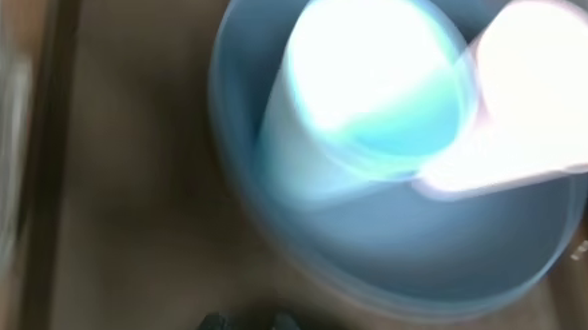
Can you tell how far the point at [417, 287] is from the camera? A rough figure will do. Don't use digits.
twenty centimetres
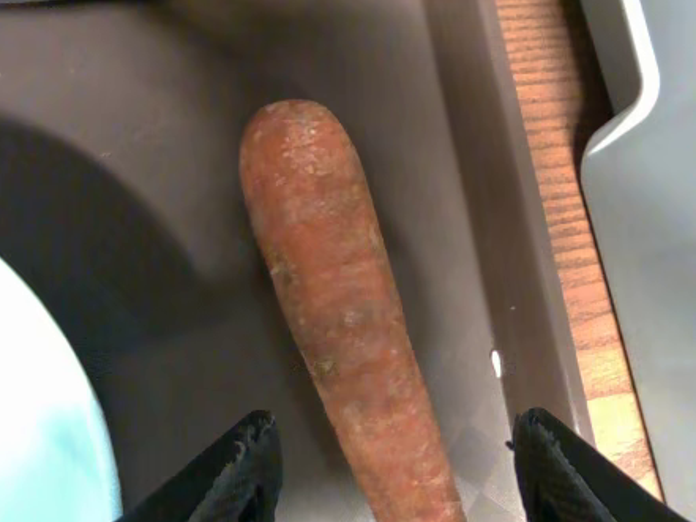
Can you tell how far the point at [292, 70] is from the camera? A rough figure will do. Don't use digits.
fourteen centimetres
